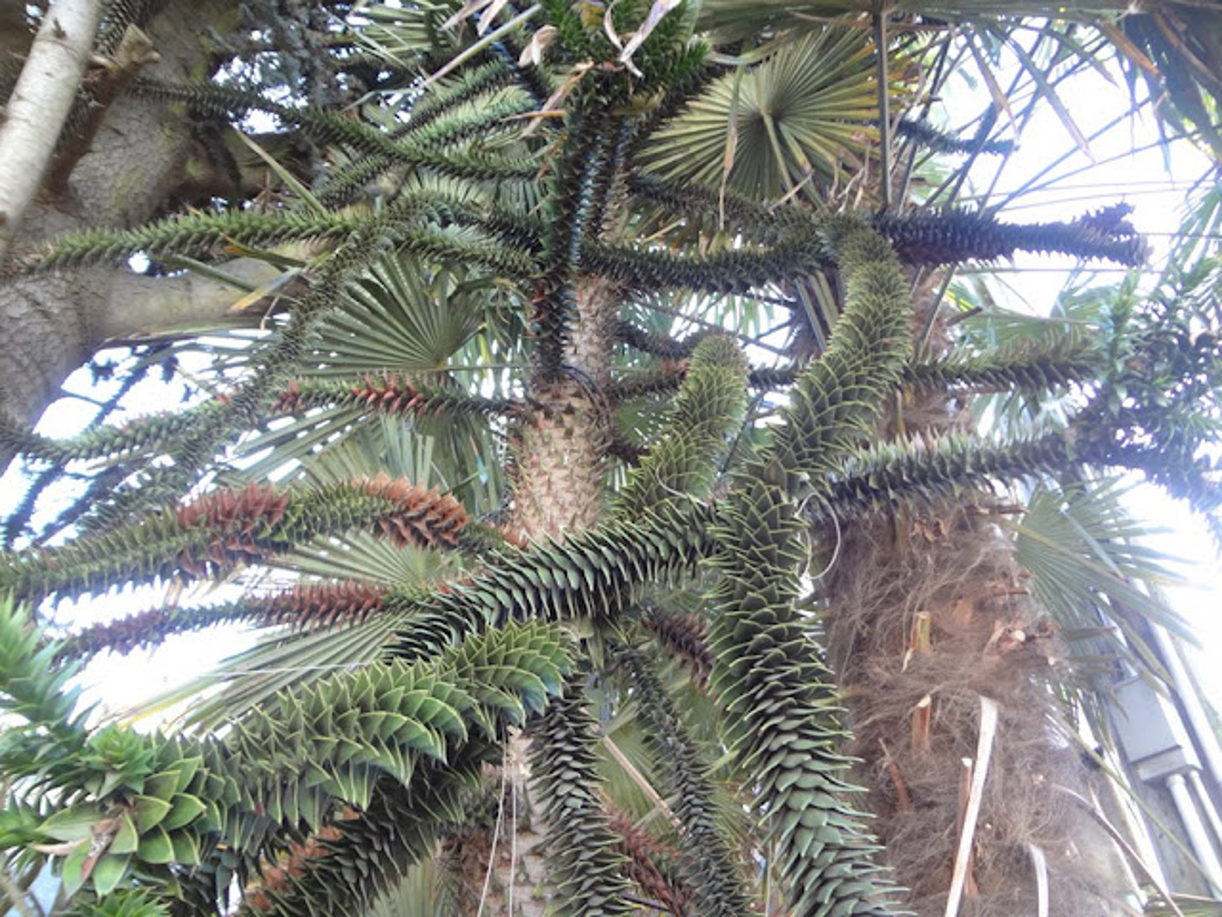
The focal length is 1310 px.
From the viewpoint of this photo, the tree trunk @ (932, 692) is 5.8 feet away.
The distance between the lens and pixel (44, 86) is 6.2 feet.
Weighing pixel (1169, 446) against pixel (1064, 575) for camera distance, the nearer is pixel (1169, 446).
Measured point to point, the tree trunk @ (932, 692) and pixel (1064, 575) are 2.2 feet apart.
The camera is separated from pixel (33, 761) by 3.2 feet.
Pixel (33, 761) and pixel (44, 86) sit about 4.1 feet from each other.
